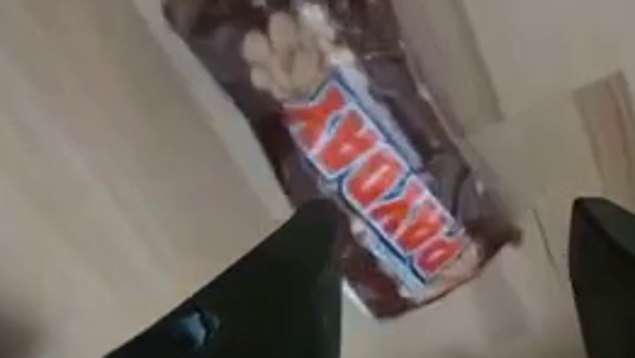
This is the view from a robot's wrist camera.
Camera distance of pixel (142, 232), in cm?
18.9cm

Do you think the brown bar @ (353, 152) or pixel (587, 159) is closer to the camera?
the brown bar @ (353, 152)

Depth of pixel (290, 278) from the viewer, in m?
0.081m

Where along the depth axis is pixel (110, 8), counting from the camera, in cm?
15.6cm

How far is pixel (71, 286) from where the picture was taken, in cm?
19.7cm

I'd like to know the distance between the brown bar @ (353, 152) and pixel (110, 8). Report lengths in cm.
5.5cm

